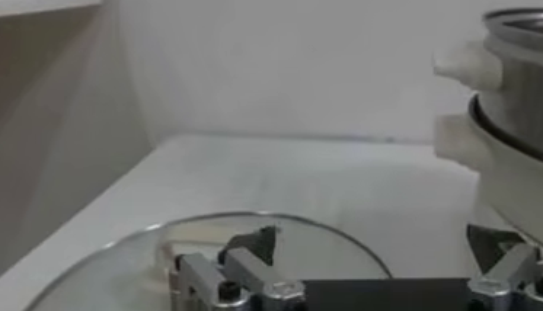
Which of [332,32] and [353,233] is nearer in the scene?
[353,233]

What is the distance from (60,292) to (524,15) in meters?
0.45

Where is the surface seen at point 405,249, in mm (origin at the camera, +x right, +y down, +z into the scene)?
(128, 90, 450)

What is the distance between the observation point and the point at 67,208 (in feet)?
2.96

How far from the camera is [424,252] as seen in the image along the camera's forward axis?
17.42 inches

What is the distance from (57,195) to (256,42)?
457mm

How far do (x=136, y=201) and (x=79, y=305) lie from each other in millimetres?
176

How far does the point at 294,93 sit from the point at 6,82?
47.2 centimetres

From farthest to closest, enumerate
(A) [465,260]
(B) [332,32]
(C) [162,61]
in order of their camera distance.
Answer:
(C) [162,61] → (B) [332,32] → (A) [465,260]

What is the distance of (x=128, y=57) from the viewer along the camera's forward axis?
0.77m

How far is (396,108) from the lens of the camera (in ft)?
2.26

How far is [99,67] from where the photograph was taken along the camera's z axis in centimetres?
78.6

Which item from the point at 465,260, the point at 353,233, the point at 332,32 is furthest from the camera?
the point at 332,32

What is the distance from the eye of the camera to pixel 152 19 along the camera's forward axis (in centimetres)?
73.6

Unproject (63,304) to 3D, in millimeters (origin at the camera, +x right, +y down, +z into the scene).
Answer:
(-159, 115, 410)

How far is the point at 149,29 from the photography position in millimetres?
743

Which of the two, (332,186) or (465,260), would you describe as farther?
(332,186)

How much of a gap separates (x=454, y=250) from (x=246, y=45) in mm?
426

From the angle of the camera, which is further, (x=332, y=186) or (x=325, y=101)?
(x=325, y=101)

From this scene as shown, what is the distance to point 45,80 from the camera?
81.8 centimetres

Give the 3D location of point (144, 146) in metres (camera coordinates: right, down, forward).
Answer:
(-0.201, -0.017, 0.818)

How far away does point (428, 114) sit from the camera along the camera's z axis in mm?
679

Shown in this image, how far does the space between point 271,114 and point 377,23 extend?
0.695 ft
